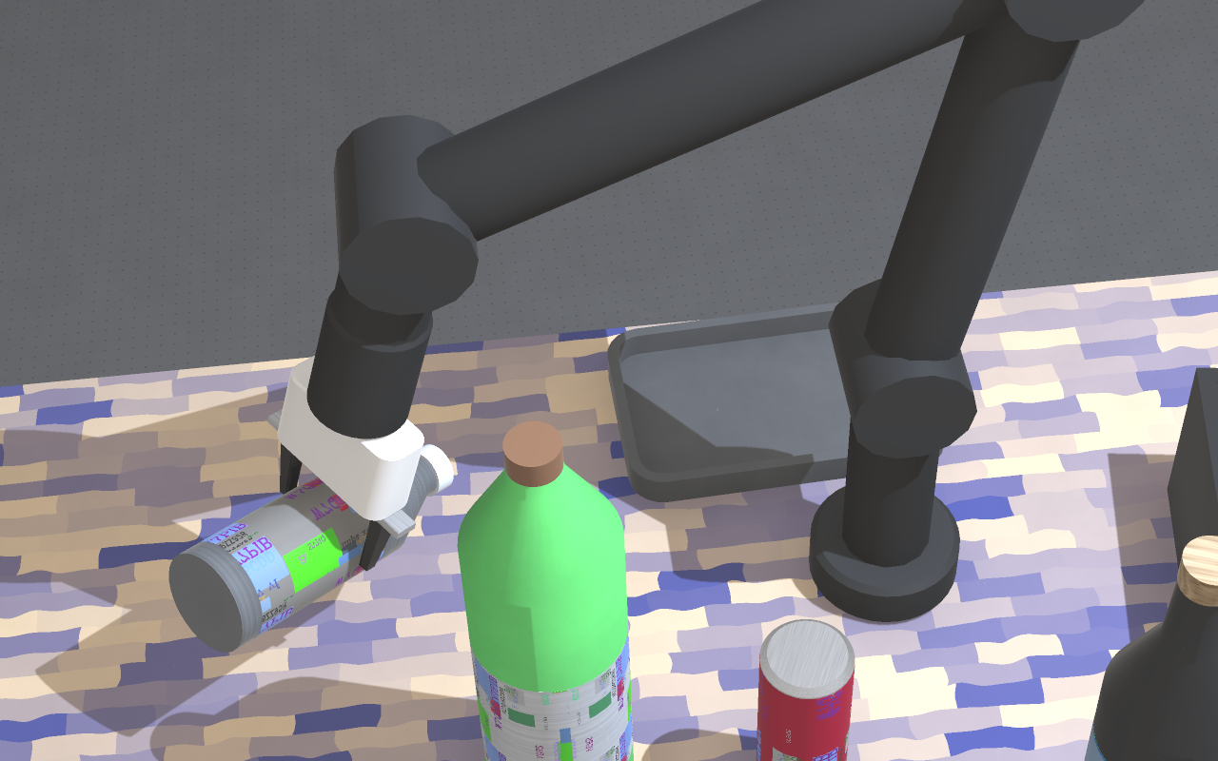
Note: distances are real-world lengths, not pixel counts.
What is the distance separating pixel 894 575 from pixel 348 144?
0.454 meters

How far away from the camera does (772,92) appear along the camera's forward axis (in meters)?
1.135

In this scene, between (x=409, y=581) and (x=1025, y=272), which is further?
(x=1025, y=272)

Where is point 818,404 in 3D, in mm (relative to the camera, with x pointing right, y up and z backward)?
(143, -17, -1567)

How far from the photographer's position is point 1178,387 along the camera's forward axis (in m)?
1.571

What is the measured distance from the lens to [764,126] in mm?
2665

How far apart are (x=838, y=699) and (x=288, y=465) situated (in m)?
0.358

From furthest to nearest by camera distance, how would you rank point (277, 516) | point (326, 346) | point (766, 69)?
point (277, 516) > point (326, 346) > point (766, 69)

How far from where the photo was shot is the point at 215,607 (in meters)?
1.319

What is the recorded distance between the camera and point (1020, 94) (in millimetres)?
1149

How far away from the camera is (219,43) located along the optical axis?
279.4 cm

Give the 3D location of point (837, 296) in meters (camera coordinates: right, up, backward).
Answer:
(0.247, 0.091, -2.483)

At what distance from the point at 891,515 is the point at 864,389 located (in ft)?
0.414

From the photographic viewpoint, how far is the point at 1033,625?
4.738ft

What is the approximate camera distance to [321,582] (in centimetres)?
134.8

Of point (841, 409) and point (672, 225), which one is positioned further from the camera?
point (672, 225)

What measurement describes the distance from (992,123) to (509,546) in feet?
1.069
